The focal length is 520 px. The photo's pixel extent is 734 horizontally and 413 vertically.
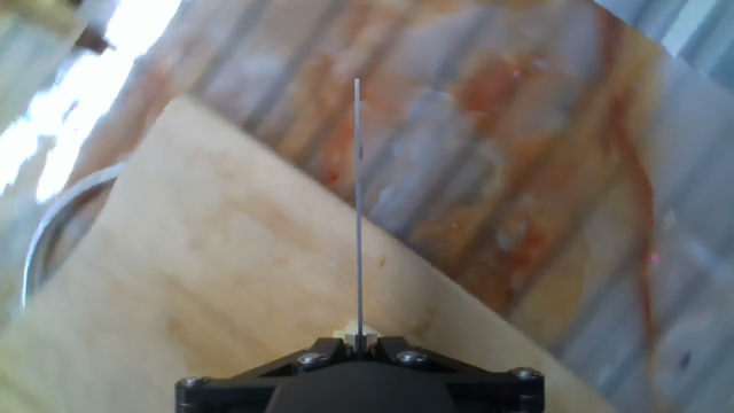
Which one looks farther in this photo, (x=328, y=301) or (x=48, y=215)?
(x=48, y=215)

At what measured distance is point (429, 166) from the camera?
0.33 meters

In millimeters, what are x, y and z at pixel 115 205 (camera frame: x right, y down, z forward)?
(-156, 3, 318)

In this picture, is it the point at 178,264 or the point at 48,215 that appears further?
the point at 48,215

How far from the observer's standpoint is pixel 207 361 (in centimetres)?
31.6

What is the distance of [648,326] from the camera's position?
0.32 m

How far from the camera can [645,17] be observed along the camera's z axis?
32.0cm

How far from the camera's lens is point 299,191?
31.2 centimetres

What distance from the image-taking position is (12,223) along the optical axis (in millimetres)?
338

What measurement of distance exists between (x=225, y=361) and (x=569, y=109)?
0.26 meters

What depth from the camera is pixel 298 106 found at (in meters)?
0.33

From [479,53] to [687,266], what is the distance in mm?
183

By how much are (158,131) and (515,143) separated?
0.22 metres

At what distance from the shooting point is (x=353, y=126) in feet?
1.07

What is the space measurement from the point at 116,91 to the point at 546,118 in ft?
0.90

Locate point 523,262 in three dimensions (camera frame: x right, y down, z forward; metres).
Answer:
(0.096, 0.038, 0.324)

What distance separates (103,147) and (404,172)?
0.635 ft

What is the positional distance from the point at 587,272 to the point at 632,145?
0.08 metres

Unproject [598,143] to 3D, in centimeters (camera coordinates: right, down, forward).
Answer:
(14.0, -3.6, 32.1)

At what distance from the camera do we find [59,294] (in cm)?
32.1
